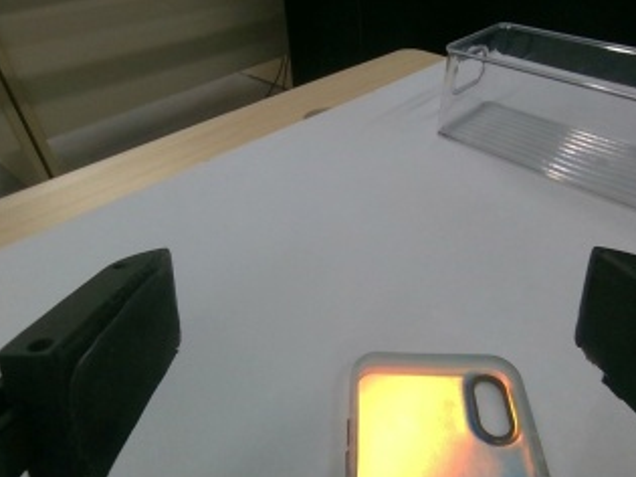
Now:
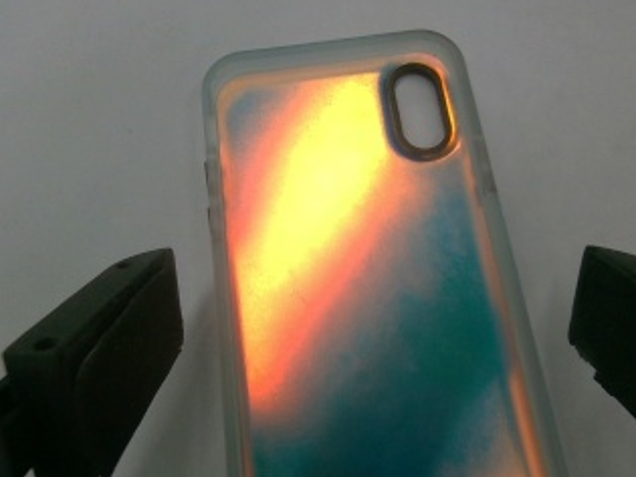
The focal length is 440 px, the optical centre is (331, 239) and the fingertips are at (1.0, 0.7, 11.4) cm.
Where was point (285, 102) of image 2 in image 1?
[401, 387]
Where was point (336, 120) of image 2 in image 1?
[434, 405]
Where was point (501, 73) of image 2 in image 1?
[549, 391]
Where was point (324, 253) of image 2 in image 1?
out of view
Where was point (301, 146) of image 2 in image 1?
[410, 420]
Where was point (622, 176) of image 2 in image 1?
out of view
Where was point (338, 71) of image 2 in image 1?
[436, 372]
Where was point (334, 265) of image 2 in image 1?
out of view
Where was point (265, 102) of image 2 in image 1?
[388, 385]
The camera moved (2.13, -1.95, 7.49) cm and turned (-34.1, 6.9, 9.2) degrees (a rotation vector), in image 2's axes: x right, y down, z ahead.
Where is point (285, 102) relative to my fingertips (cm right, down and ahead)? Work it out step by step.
Match in image 1: (401, 387)
Lens distortion: small
Corrected for the turn = (401, 387) rotated by (34.1, -6.9, -9.2) degrees = (346, 109)
Parallax in x = 346 − 285 = 61 px
Pixels from centre = 346 − 331 = 15 px
Depth = (focal length × move right − pixels from centre × move ahead) ÷ parallax = (440 × 2.13 − 15 × 7.49) ÷ 61 = (937.2 − 112.35) ÷ 61 = 824.85 ÷ 61 = 13.5 cm
Right of the camera = (x − centre x) × depth ÷ focal length = (285 − 331) × 13.5 ÷ 440 = -1.4 cm
Down from the camera = (y − centre y) × depth ÷ focal length = (102 − 239) × 13.5 ÷ 440 = -4.2 cm
Offset = (right, down, depth) − fingertips = (-1.4, -4.2, 13.5) − (1.0, 0.7, 11.4) = (-2.4, -4.9, 2.1) cm
Between the fingers? no
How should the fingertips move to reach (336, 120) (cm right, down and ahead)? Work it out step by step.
Match in image 1: (434, 405)
Lens distortion: small
Corrected for the turn = (434, 405) rotated by (34.1, -6.9, -9.2) degrees = (379, 121)
Parallax in x = 379 − 336 = 43 px
Pixels from centre = 379 − 331 = 48 px
Depth = (focal length × move right − pixels from centre × move ahead) ÷ parallax = (440 × 2.13 − 48 × 7.49) ÷ 43 = (937.2 − 359.52) ÷ 43 = 577.68 ÷ 43 = 13.4 cm
Right of the camera = (x − centre x) × depth ÷ focal length = (336 − 331) × 13.4 ÷ 440 = 0.2 cm
Down from the camera = (y − centre y) × depth ÷ focal length = (120 − 239) × 13.4 ÷ 440 = -3.6 cm
Offset = (right, down, depth) − fingertips = (0.2, -3.6, 13.4) − (1.0, 0.7, 11.4) = (-0.8, -4.3, 2.0) cm
Between the fingers? no
